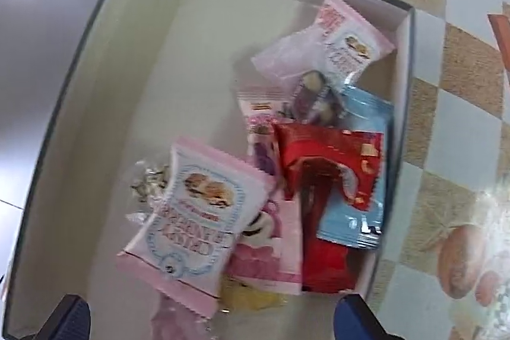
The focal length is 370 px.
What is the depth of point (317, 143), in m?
0.177
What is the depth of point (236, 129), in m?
0.220
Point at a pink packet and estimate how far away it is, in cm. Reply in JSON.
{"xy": [181, 250], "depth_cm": 18.0}
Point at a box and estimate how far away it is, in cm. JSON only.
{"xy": [178, 25], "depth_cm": 23.0}
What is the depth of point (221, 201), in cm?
18.2
